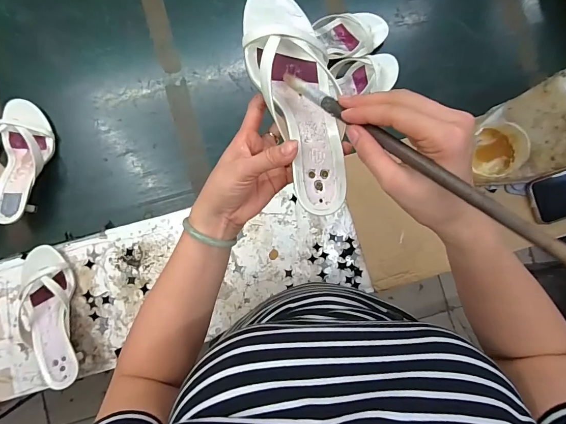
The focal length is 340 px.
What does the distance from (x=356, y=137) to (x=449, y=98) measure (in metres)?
0.46

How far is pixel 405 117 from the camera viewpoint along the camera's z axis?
23.7 centimetres

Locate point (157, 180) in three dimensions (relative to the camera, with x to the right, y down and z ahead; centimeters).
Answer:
(-23.3, -5.8, 64.5)

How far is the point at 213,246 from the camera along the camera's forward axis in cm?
35.2

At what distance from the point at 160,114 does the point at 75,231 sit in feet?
0.86

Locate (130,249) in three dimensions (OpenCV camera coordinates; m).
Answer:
(-0.261, 0.064, 0.597)

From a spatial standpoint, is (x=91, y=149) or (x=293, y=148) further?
(x=91, y=149)

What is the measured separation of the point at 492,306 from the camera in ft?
1.07

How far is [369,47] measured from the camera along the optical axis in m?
0.64

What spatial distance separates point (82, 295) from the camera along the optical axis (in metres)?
0.59

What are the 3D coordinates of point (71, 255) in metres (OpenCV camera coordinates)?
(-0.359, 0.074, 0.596)

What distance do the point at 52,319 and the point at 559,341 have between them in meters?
0.68

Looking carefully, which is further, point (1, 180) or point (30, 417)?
point (30, 417)

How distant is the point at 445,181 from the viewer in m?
0.23

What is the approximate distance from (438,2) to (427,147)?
584 mm

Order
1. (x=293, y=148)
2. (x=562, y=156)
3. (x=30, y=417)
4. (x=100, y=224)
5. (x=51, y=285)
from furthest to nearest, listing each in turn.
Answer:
(x=30, y=417)
(x=100, y=224)
(x=51, y=285)
(x=562, y=156)
(x=293, y=148)

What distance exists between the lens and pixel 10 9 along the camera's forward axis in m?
0.66

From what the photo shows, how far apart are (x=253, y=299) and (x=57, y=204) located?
0.40 metres

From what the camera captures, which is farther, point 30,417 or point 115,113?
point 30,417

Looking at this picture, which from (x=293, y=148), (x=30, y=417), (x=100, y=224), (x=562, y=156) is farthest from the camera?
(x=30, y=417)

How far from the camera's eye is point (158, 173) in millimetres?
647

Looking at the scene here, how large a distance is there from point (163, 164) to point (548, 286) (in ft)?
5.22

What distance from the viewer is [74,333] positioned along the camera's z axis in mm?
582
